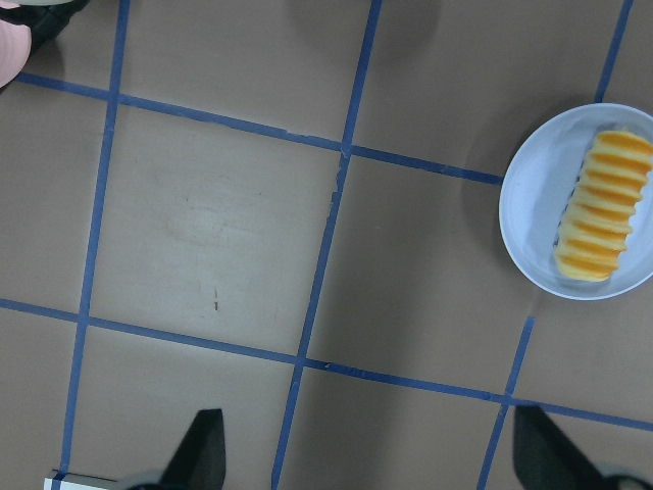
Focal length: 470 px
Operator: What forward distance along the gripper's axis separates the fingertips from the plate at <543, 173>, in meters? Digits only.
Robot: 0.351
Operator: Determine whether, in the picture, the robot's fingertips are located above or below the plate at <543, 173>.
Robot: below
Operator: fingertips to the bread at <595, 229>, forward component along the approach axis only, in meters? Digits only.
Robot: 0.319
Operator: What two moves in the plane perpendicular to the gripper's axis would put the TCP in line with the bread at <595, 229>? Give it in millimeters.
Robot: 250 to the right, 40 up
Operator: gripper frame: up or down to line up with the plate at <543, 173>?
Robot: up
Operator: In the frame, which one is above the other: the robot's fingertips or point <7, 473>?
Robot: the robot's fingertips
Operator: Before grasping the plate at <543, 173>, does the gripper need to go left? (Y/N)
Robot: N
